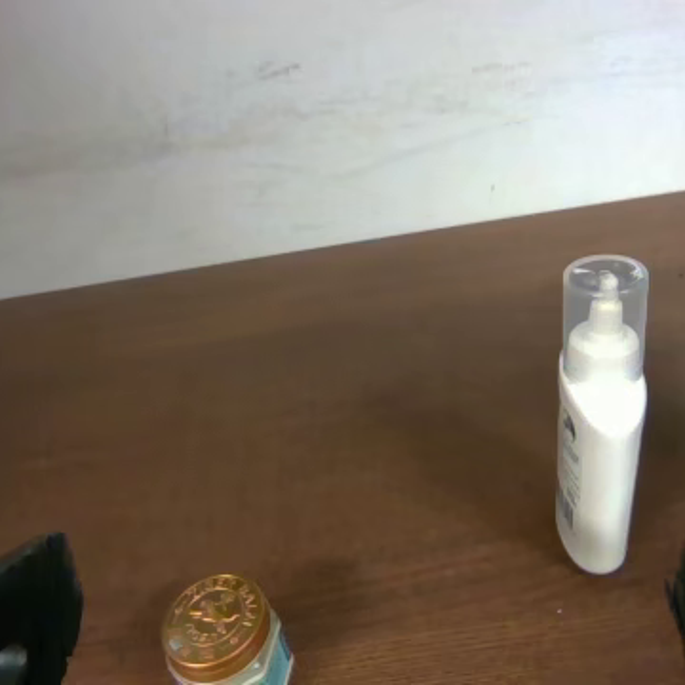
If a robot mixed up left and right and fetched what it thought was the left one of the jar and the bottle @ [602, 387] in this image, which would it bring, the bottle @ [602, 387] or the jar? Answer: the bottle
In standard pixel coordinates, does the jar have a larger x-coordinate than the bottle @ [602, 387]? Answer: no
